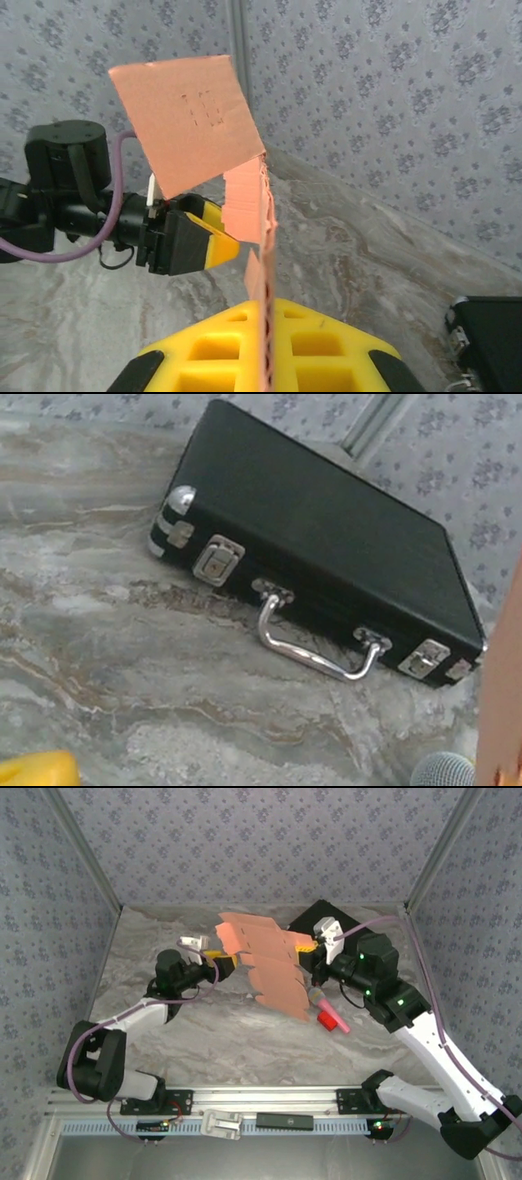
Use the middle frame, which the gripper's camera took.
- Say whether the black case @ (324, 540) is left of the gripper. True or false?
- False
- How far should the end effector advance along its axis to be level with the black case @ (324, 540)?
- 345 millimeters
